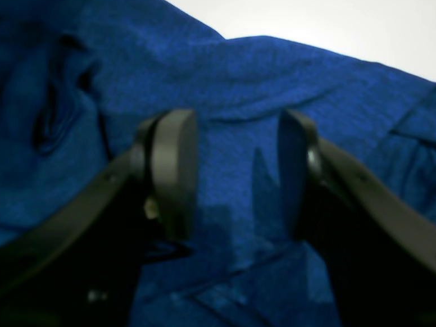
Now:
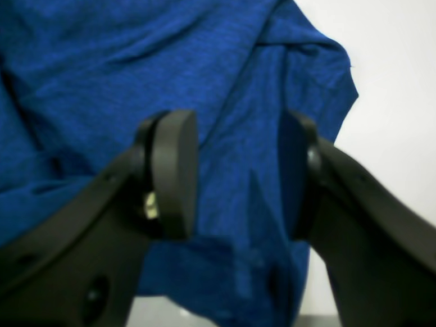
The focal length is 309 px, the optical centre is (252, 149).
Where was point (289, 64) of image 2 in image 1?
[416, 159]
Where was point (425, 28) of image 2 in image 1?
out of view
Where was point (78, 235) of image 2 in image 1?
on the gripper
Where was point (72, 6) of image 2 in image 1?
[186, 51]
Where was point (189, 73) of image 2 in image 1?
hidden
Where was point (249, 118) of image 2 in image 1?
hidden
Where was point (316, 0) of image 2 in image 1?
out of view
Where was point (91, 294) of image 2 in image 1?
on the gripper
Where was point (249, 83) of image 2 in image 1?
hidden
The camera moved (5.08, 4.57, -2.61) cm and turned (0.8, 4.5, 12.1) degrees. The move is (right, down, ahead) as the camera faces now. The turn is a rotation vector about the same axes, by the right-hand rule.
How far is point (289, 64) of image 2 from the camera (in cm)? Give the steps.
Match in image 1: (416, 159)
Lens distortion: small
Without the rotation = (416, 159) rotated by (-0.8, -4.5, -12.1) degrees = (385, 132)
Disparity in x = 385 - 289 = 96 px
Pixels from centre = 385 - 252 = 133 px
Depth = (focal length * move right - pixels from centre * move ahead) / disparity = (309 * 5.08 - 133 * (-2.61)) / 96 = (1569.72 - (-347.13)) / 96 = 1916.85 / 96 = 20.0 cm
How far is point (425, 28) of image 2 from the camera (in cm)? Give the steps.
Match in image 1: out of view, so can't triangulate
Depth by eye ~ 21.1 cm
